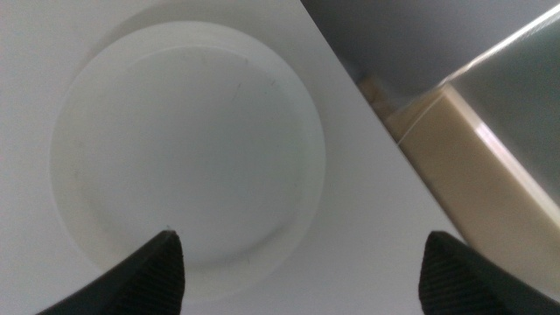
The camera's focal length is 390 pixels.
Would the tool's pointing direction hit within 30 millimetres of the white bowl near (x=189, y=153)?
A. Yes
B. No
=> B.
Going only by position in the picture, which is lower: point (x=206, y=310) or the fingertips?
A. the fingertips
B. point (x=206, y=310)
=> B.
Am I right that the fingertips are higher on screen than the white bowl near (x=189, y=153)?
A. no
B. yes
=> A.
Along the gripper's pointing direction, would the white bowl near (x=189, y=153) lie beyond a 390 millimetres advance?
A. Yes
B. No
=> B.
